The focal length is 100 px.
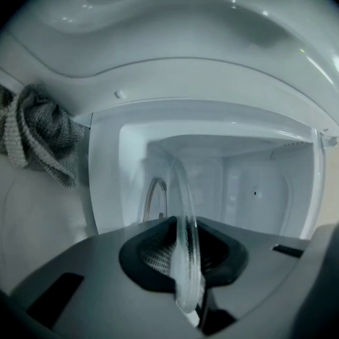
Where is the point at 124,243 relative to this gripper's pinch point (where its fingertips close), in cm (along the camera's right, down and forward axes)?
(-5.0, -0.2, -5.2)

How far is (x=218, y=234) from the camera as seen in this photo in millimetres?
62

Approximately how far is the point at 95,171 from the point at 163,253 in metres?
0.090

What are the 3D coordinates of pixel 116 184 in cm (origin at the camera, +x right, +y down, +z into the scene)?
(-3.4, 1.0, 6.1)

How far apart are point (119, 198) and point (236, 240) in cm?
8.4

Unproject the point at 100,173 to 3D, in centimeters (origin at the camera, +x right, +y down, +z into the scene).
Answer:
(-4.7, 0.3, 6.1)

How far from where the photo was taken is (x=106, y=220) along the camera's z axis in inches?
2.51

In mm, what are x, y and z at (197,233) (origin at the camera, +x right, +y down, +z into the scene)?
(25, 59, 79)

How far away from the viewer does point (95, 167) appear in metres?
0.061

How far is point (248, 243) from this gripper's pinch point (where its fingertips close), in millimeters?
72

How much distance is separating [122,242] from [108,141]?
68 millimetres

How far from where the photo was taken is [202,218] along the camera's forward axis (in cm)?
9.1

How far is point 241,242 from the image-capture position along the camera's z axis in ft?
0.158

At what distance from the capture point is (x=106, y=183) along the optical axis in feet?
0.201

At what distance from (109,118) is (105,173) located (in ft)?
0.117

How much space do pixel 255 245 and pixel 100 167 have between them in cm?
11.4

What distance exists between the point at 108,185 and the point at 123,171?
0.014 m

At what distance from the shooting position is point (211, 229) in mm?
72

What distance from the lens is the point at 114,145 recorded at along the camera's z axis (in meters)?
0.059

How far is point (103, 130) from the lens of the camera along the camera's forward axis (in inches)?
2.30

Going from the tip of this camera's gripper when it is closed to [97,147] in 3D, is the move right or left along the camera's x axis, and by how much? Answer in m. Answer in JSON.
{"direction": "left", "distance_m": 0.067}
